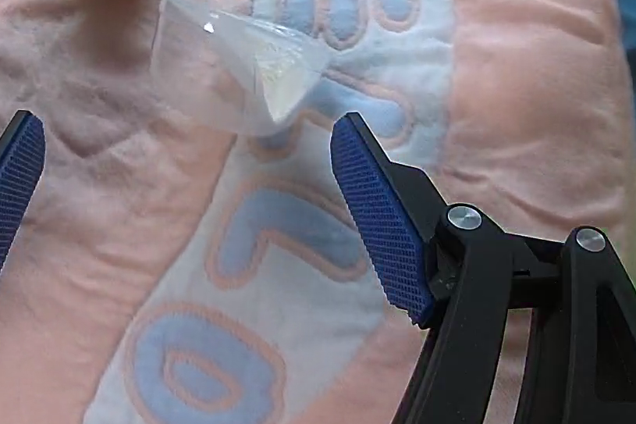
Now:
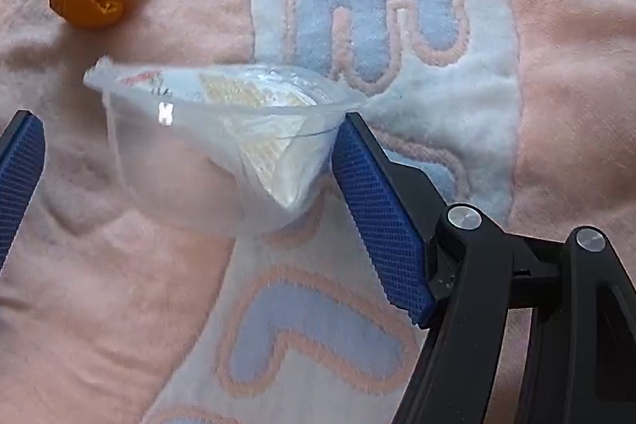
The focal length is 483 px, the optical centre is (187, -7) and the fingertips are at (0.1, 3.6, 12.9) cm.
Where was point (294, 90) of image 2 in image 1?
[283, 44]
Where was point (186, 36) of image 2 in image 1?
out of view
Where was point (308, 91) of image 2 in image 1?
[294, 46]
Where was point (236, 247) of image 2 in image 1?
[229, 159]
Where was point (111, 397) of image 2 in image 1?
[104, 299]
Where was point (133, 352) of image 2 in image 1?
[131, 254]
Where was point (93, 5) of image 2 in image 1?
out of view
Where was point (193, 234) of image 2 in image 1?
[193, 149]
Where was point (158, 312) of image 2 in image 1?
[157, 216]
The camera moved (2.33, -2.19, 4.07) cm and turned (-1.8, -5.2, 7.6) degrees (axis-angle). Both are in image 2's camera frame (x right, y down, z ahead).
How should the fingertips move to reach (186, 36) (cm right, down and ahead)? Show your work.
Match in image 1: out of view, so can't triangulate
Depth: about 17.2 cm
Right of the camera = (x - centre x) * depth / focal length = (186 - 187) * 17.2 / 483 = 0.0 cm
Down from the camera = (y - centre y) * depth / focal length = (36 - (-7)) * 17.2 / 483 = 1.5 cm
From the fingertips = (right, down, depth) - fingertips = (0.0, 1.5, 17.2) - (0.1, 3.6, 12.9) = (-0.1, -2.1, 4.3) cm
Would closing now pinch that exact spot? no
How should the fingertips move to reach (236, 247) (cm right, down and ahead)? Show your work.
Match in image 1: (229, 159)
Lens distortion: too large to triangulate
Depth: about 12.5 cm
Right of the camera: about 1.4 cm
Down from the camera: about 7.3 cm
From the fingertips = (right, down, depth) - fingertips = (1.4, 7.3, 12.5) - (0.1, 3.6, 12.9) = (1.3, 3.7, -0.4) cm
Would closing now pinch that exact spot? no
